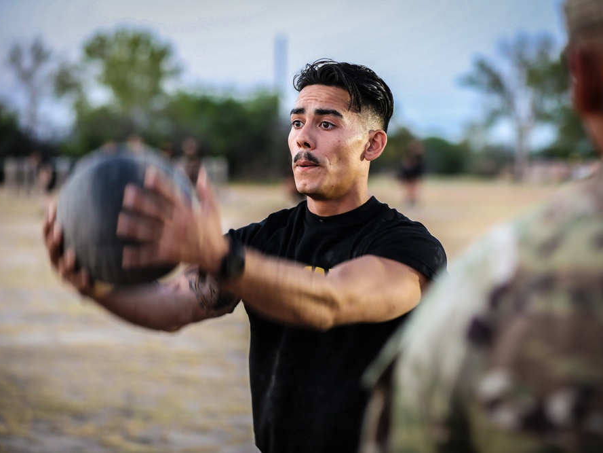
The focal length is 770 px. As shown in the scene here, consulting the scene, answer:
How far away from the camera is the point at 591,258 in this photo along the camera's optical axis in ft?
3.56

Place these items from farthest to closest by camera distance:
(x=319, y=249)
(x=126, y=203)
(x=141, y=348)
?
(x=141, y=348), (x=319, y=249), (x=126, y=203)

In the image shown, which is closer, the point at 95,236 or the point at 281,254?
the point at 95,236

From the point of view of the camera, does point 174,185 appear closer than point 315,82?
Yes

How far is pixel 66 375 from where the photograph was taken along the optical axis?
7012 millimetres

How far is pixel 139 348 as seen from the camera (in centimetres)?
816

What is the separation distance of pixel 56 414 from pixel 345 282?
14.3 feet

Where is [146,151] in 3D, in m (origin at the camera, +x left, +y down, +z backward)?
(0.54, -0.26, -2.66)

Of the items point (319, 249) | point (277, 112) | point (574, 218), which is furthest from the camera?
point (277, 112)

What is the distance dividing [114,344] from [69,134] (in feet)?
142

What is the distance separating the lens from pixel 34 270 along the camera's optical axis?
13.3 m

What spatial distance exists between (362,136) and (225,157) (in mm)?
45941

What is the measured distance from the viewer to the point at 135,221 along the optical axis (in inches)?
84.8

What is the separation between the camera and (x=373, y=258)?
8.56 ft

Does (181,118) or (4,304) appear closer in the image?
(4,304)

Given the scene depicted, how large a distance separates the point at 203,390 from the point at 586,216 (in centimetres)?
581

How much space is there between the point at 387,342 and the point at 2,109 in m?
51.0

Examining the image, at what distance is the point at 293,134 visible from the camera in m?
3.23

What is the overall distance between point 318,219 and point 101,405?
3851mm

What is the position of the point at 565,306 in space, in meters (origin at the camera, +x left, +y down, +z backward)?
(-0.37, 0.11, -1.07)

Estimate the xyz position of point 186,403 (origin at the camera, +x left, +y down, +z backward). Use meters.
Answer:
(0.94, 1.44, -6.27)

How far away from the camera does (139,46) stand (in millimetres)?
57186

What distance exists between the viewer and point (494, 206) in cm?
2943
